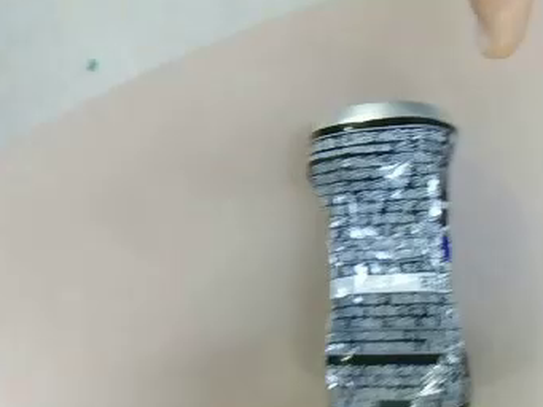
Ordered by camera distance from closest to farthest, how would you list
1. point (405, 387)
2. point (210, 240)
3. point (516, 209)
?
point (405, 387) → point (516, 209) → point (210, 240)

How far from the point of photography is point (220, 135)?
235 mm

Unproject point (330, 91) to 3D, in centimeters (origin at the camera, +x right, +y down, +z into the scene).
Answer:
(2.3, -4.5, 22.7)

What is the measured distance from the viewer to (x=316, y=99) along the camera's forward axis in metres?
0.23

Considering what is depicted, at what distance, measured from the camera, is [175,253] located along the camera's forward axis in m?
0.24

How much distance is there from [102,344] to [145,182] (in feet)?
0.24

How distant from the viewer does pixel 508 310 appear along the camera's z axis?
0.695ft

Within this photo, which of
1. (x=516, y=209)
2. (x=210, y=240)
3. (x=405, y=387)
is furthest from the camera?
(x=210, y=240)

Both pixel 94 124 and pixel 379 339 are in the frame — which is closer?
pixel 379 339

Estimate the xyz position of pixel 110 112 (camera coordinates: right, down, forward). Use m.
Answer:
(-0.070, -0.041, 0.244)

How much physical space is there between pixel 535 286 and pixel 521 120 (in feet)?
0.22

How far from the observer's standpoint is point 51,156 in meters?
0.25

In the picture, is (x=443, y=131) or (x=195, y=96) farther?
(x=195, y=96)

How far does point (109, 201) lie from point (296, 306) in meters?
0.09

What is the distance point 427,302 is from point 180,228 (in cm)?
10.9

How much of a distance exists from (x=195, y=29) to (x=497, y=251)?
107.8 centimetres

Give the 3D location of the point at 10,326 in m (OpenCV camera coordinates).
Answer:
(-0.125, 0.053, 0.249)

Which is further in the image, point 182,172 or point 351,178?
point 182,172

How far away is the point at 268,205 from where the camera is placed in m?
0.23

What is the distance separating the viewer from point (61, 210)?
24.6 cm

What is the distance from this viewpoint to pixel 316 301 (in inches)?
8.87

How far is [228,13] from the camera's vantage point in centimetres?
117.5
